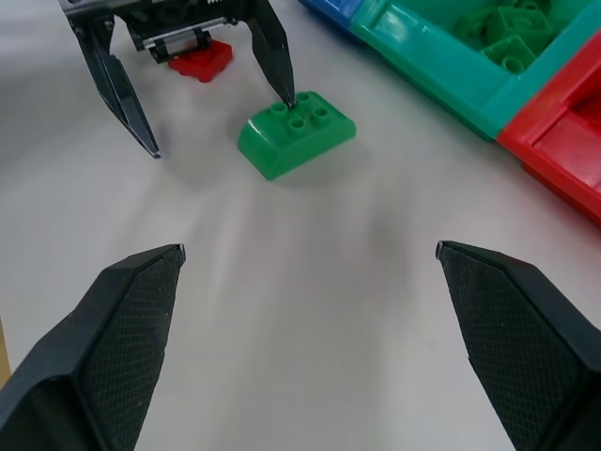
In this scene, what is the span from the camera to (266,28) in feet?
0.674

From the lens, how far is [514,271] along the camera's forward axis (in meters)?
0.074

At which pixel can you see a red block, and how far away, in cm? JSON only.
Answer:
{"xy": [200, 57], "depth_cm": 22.9}

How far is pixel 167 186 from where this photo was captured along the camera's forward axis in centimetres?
20.6

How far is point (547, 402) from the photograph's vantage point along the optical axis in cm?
6.1

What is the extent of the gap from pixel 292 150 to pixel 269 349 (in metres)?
0.100

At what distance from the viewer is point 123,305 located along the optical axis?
2.63 inches

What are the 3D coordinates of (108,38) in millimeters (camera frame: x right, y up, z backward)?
(-96, 96, -189)

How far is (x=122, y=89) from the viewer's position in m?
0.186

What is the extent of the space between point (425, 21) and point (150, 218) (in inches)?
7.45

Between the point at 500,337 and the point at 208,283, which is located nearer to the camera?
the point at 500,337

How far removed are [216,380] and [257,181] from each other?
0.107 m

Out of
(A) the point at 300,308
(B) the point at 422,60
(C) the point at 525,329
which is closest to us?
(C) the point at 525,329

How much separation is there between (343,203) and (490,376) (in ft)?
0.433

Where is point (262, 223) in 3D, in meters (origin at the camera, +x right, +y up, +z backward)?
(-0.017, 0.001, -0.193)

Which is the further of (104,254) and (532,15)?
(532,15)

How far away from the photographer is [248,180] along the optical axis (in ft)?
0.688

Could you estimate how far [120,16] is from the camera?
19.1 cm
